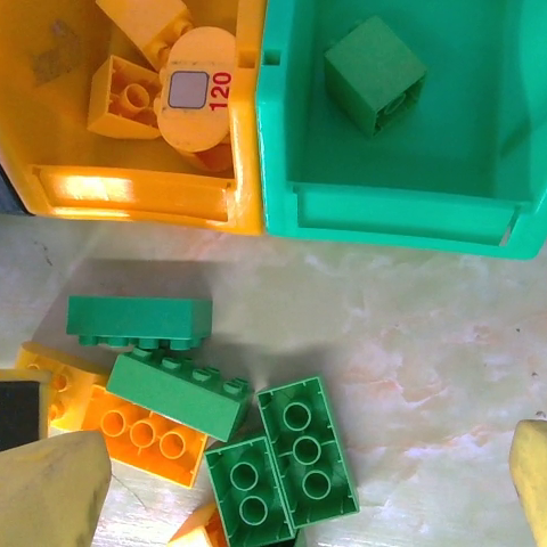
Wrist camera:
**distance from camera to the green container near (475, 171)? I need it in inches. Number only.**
9

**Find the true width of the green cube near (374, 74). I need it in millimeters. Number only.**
42

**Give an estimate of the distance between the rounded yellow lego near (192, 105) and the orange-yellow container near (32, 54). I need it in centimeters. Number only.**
7

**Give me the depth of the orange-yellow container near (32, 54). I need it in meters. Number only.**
0.20

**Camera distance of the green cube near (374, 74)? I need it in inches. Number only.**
8

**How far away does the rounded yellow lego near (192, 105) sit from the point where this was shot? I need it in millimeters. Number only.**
211

